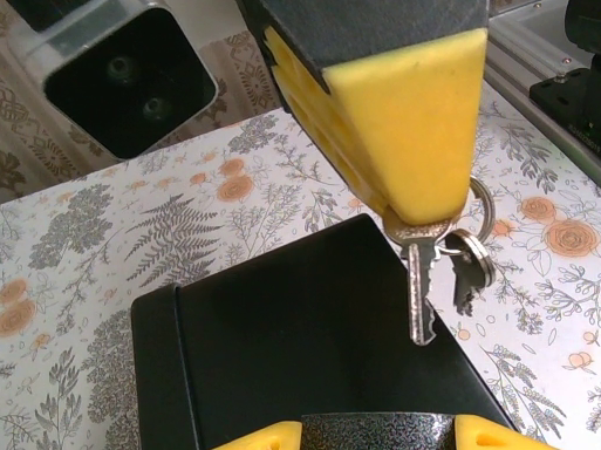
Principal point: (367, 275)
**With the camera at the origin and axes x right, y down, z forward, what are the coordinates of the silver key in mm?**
(11, 4, 97)

